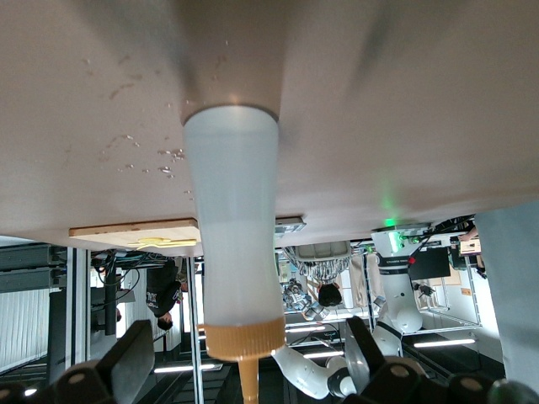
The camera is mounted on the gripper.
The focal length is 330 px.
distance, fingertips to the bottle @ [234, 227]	0.07 meters.
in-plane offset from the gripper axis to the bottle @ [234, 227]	0.01 meters to the left / 0.04 meters up.
